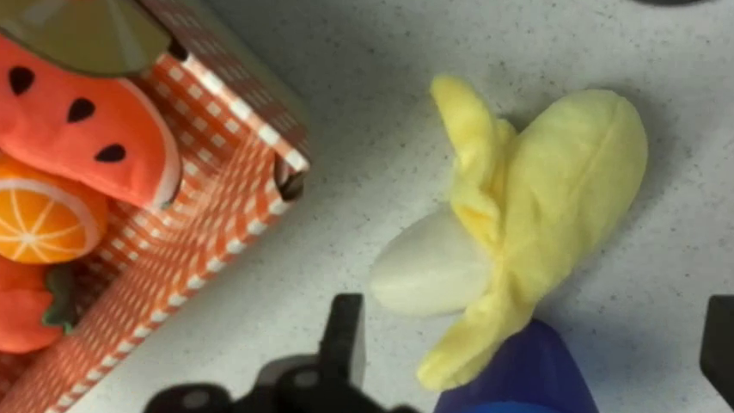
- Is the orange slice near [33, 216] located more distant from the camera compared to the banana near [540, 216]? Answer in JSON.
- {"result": true}
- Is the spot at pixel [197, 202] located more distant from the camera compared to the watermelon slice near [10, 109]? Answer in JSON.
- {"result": true}
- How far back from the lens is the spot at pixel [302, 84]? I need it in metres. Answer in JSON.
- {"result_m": 0.277}
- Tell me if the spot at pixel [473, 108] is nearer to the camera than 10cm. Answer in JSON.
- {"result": false}
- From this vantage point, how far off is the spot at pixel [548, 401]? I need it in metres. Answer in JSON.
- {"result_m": 0.228}
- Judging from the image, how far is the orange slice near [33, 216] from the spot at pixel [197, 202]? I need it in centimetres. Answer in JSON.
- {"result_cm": 6.6}
